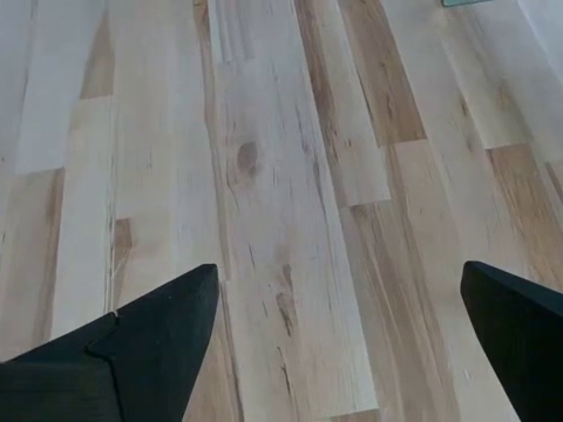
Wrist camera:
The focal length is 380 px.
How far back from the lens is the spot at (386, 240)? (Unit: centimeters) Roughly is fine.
28

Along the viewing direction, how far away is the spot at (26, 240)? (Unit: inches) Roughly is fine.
12

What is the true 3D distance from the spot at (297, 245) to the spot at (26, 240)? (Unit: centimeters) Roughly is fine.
21

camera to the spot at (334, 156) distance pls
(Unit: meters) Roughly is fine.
0.32

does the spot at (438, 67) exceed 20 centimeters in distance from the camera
yes

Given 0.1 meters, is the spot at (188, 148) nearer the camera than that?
no

